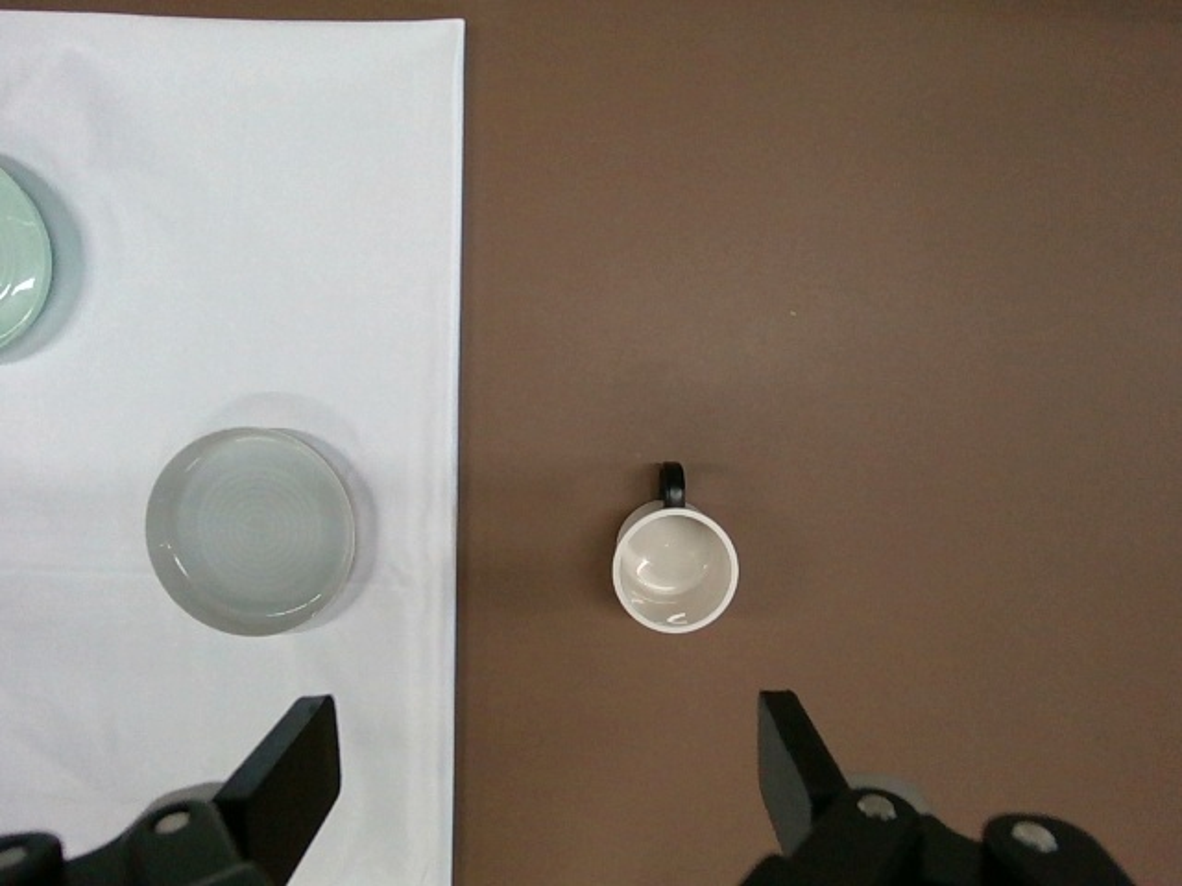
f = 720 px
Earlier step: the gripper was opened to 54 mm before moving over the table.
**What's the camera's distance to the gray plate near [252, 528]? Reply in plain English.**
Somewhere near 62.5 centimetres.

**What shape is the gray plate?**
The gray plate is round.

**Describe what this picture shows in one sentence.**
A gripper is above a brown surface holding a white mug with a black handle, next to a white cloth with a gray plate and part of a mint green plate on it.

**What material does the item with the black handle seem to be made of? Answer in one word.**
Ceramic

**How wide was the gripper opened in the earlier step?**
54 mm

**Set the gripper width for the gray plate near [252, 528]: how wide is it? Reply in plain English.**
Approximately 18.8 centimetres.

